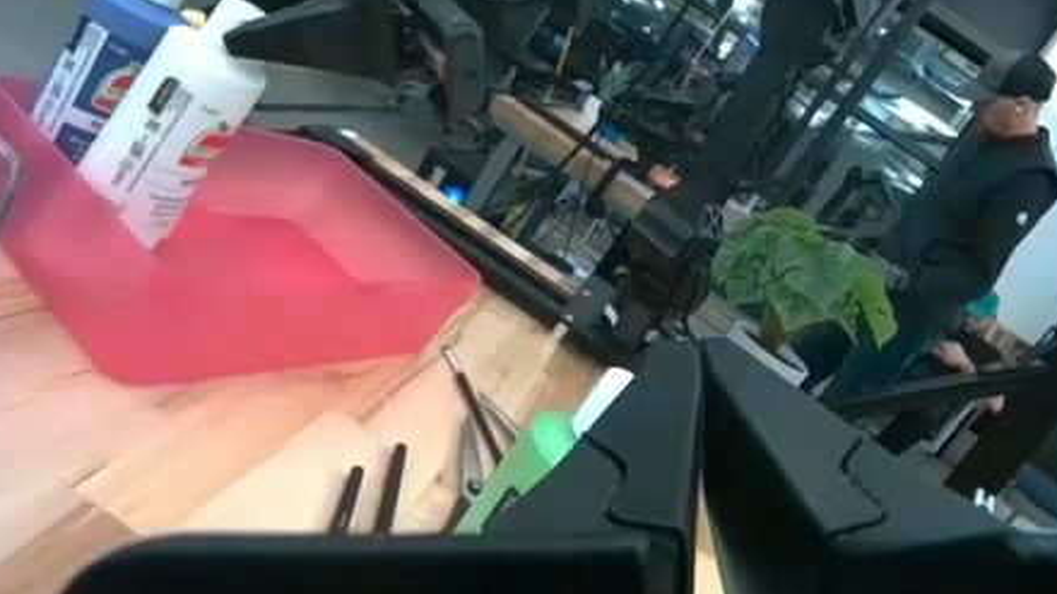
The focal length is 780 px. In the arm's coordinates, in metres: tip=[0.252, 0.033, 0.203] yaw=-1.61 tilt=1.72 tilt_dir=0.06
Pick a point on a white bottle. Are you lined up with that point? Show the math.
White bottle: pixel (193, 94)
Spot straight below the gripper: below the picture
Offset right in the picture ~ -0.208 m
Offset up in the picture ~ 0.270 m
Picture right, in the arm's axes = (cos(yaw), sin(yaw)) = (cos(-1.61), sin(-1.61)) = (-0.039, -0.999)
Picture up, in the arm's axes = (-sin(yaw), cos(yaw)) = (0.999, -0.039)
Move = offset right * picture right + offset up * picture up = -0.208 * (-0.039, -0.999) + 0.270 * (0.999, -0.039) = (0.278, 0.197) m
New position = tip + move = (0.252, 0.033) + (0.278, 0.197) = (0.530, 0.230) m
Distance to move = sqrt(0.278**2 + 0.197**2) = 0.341 m
Lined up (within 0.02 m)? 0.341 >= 0.02, so no
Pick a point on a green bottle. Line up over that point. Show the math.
Green bottle: pixel (538, 443)
Spot straight below the gripper: below the picture
Offset right in the picture ~ 0.006 m
Offset up in the picture ~ 0.136 m
Picture right, in the arm's axes = (cos(yaw), sin(yaw)) = (cos(-1.61), sin(-1.61)) = (-0.039, -0.999)
Picture up, in the arm's axes = (-sin(yaw), cos(yaw)) = (0.999, -0.039)
Move = offset right * picture right + offset up * picture up = 0.006 * (-0.039, -0.999) + 0.136 * (0.999, -0.039) = (0.136, -0.011) m
New position = tip + move = (0.252, 0.033) + (0.136, -0.011) = (0.388, 0.022) m
Distance to move = sqrt(0.136**2 + (-0.011)**2) = 0.136 m
Lined up already (within 0.02 m)? 0.136 >= 0.02, so no
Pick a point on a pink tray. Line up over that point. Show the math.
Pink tray: pixel (205, 301)
Spot straight below the gripper: below the picture
Offset right in the picture ~ -0.143 m
Offset up in the picture ~ 0.238 m
Picture right, in the arm's axes = (cos(yaw), sin(yaw)) = (cos(-1.61), sin(-1.61)) = (-0.039, -0.999)
Picture up, in the arm's axes = (-sin(yaw), cos(yaw)) = (0.999, -0.039)
Move = offset right * picture right + offset up * picture up = -0.143 * (-0.039, -0.999) + 0.238 * (0.999, -0.039) = (0.243, 0.134) m
New position = tip + move = (0.252, 0.033) + (0.243, 0.134) = (0.495, 0.167) m
Distance to move = sqrt(0.243**2 + 0.134**2) = 0.277 m
Lined up already (within 0.02 m)? 0.277 >= 0.02, so no
